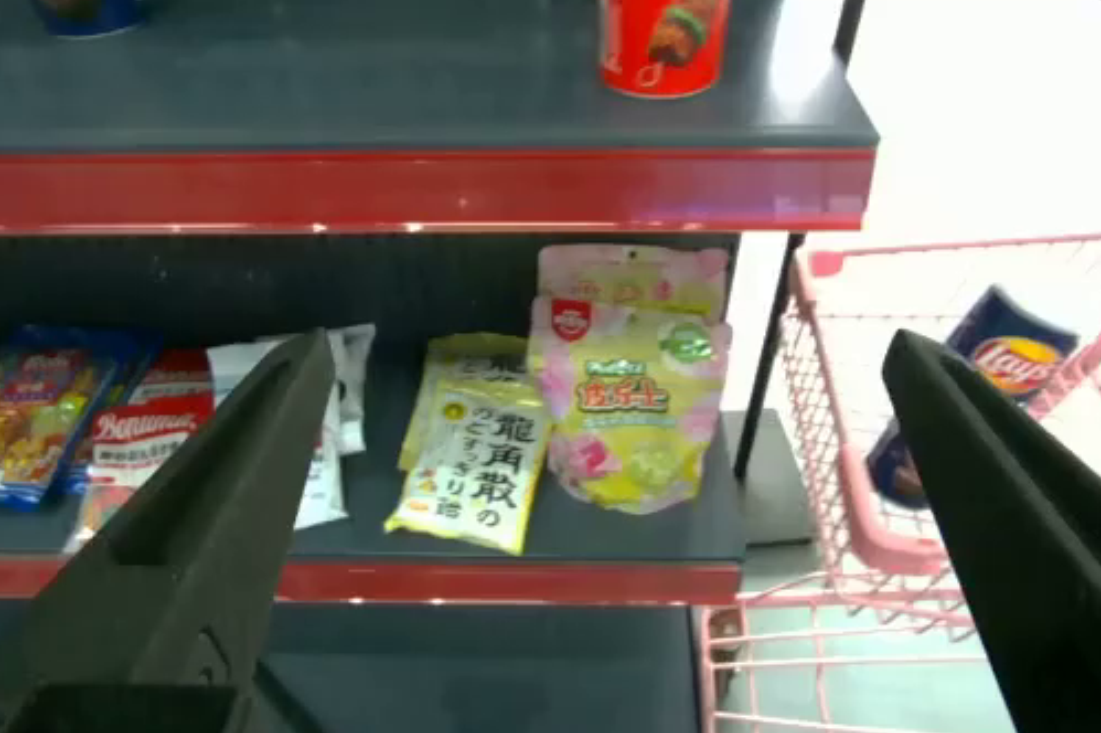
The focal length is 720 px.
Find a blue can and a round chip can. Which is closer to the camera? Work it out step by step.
Blue can: at (1009, 343), depth ≈ 45.9 cm
Round chip can: at (663, 16), depth ≈ 35.5 cm
Depths: 35.5 < 45.9
Closer to the camera: round chip can
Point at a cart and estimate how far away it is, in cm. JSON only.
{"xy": [863, 674], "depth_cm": 107.7}
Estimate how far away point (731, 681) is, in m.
1.044
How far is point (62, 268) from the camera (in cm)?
80.0
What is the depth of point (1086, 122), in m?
2.258
